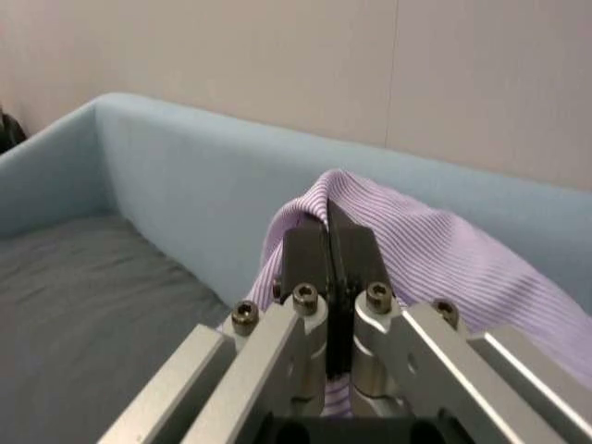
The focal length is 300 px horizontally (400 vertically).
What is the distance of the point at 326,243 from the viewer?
0.405 ft

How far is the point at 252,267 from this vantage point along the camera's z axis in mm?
752

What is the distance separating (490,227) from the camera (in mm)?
416
